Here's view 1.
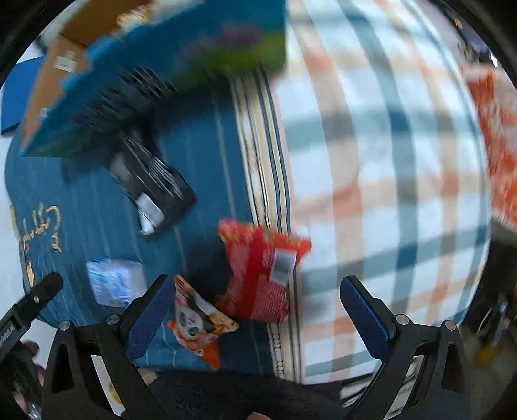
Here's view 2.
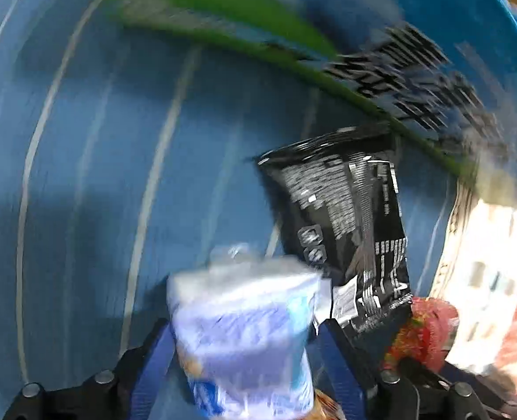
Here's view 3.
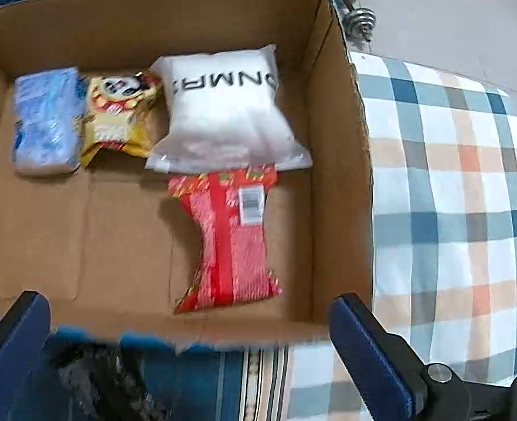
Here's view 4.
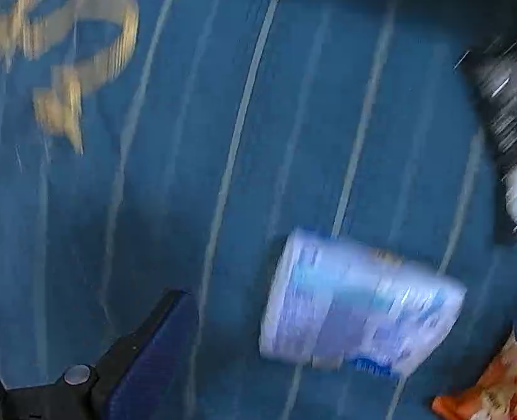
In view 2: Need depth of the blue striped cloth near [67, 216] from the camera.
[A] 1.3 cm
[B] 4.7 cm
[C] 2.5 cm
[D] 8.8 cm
D
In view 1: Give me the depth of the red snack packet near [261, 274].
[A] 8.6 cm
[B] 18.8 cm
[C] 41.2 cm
B
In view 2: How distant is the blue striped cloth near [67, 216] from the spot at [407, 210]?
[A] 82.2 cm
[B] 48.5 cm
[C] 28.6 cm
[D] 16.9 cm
D
